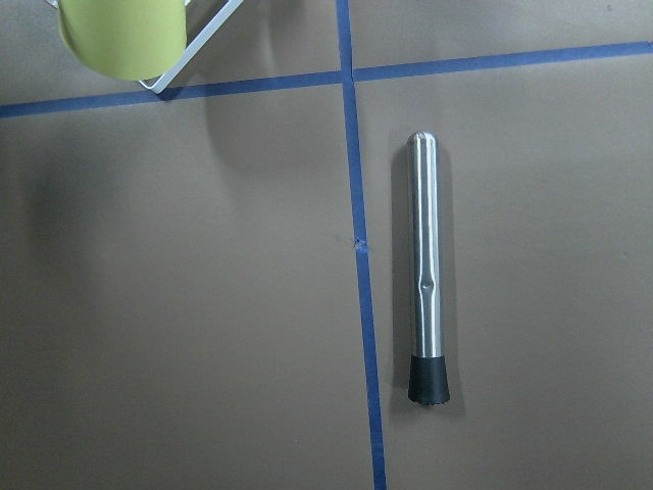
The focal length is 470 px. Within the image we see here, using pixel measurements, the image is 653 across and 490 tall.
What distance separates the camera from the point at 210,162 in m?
0.384

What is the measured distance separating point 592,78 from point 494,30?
0.277 feet

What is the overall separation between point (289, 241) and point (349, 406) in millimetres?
144

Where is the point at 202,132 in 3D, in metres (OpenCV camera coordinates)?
(-0.100, -0.093, 0.383)

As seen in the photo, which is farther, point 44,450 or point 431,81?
point 44,450

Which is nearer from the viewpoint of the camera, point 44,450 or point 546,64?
point 546,64

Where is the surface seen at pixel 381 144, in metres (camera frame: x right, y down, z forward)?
(0.043, -0.082, 0.377)

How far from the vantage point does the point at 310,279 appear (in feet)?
1.262

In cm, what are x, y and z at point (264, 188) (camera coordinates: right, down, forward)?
(-5.0, -4.8, 38.3)

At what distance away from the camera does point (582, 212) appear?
1.220 feet

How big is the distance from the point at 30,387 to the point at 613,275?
0.487m

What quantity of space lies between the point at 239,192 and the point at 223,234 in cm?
3.6

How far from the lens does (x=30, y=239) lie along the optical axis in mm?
393

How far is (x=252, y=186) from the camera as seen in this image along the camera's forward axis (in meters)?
0.383

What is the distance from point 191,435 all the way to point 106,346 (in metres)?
0.102

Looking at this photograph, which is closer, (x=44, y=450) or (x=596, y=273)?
(x=596, y=273)

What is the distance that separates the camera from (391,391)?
38.6 cm

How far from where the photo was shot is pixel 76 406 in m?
0.398

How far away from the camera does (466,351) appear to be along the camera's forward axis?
38.2 centimetres

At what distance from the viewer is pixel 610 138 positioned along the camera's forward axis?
14.48 inches

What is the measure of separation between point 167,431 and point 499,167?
34.5 cm
